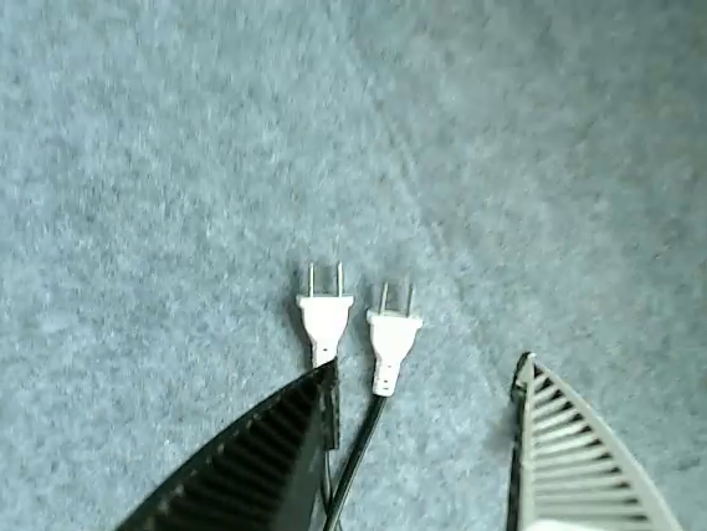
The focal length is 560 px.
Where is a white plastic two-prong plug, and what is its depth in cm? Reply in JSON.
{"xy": [324, 311], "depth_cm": 24.2}
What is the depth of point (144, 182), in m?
0.240
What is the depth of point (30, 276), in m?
0.238
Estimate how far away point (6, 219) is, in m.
0.235
